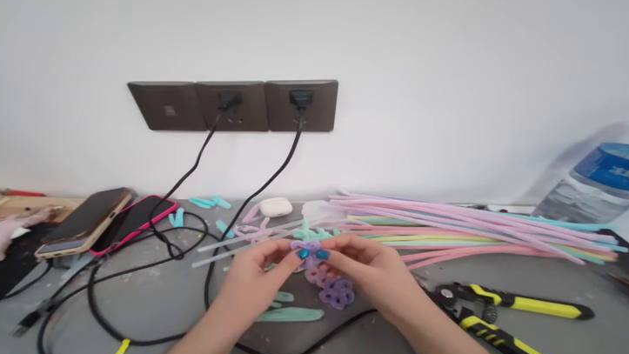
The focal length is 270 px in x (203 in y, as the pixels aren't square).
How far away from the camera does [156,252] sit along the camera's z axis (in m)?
0.37

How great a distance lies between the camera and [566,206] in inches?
16.58

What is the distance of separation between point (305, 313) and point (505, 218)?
289 millimetres

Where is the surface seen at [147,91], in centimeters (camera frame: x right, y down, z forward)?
(-20.8, -14.0, 31.5)

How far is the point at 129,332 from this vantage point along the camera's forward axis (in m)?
0.27

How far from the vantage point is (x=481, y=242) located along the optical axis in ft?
1.25

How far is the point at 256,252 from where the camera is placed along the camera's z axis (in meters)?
0.28

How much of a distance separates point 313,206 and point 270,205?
0.07 meters

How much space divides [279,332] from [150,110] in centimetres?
38.3

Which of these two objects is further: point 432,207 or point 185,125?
point 432,207

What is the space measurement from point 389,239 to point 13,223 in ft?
1.98

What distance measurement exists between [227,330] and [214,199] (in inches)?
11.61

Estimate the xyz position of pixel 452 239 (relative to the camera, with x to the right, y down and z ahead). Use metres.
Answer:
(0.178, 0.109, 0.380)

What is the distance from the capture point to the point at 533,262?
380 millimetres

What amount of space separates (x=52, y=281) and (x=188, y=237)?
7.35 inches

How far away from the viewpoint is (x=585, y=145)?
38.0cm

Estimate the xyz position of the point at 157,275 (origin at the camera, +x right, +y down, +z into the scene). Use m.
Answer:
(-0.208, 0.173, 0.334)

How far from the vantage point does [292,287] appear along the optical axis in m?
0.33

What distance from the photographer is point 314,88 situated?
1.029 feet
